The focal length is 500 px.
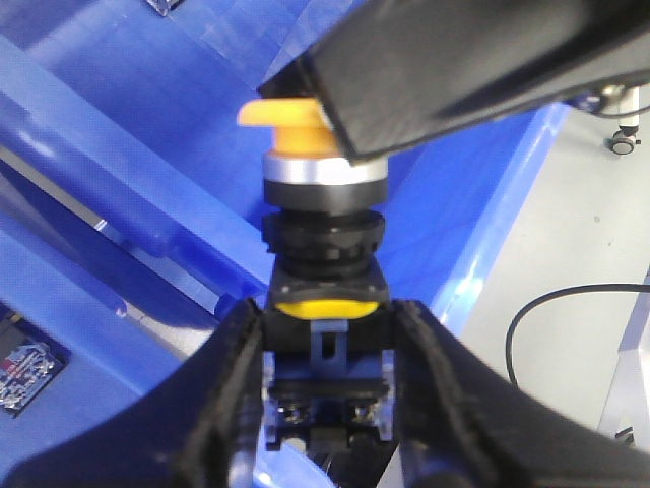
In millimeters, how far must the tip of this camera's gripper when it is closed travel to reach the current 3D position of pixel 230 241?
75

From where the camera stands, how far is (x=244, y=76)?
0.38 meters

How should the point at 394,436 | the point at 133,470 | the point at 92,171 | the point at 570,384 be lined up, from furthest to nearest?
the point at 570,384 → the point at 92,171 → the point at 394,436 → the point at 133,470

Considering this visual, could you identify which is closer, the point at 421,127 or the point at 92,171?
the point at 421,127

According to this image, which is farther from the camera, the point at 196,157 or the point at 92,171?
the point at 196,157

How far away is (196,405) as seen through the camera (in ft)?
0.23

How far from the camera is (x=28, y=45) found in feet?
1.05

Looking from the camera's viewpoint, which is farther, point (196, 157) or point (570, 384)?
point (570, 384)

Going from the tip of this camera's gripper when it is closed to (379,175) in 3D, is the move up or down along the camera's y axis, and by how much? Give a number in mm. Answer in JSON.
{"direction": "up", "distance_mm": 43}

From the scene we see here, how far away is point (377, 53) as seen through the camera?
0.292ft

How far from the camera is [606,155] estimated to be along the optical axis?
1.48m

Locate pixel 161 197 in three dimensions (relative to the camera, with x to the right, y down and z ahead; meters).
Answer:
(-0.056, -0.009, 0.173)

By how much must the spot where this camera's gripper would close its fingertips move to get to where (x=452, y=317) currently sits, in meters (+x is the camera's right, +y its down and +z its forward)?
(0.051, 0.005, 0.084)

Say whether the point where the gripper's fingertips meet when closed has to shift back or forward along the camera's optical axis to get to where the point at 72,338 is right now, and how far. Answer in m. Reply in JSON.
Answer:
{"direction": "forward", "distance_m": 0.036}

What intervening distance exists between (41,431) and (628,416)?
494 mm

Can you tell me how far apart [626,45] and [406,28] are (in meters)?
0.04

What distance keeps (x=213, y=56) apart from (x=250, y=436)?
13.90 inches

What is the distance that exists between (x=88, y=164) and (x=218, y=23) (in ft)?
0.80

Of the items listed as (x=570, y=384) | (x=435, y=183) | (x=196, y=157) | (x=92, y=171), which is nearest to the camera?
(x=92, y=171)

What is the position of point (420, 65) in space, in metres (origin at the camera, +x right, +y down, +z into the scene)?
(0.017, -0.028, 0.089)

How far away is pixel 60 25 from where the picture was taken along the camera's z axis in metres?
0.33

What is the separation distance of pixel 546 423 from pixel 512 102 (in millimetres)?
53

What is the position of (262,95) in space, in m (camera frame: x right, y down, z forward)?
(-0.013, -0.027, 0.107)

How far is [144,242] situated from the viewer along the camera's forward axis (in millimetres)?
194

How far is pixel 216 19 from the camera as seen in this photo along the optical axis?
0.38 meters

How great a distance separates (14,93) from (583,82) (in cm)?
16.7

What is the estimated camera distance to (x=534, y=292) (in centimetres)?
127.4
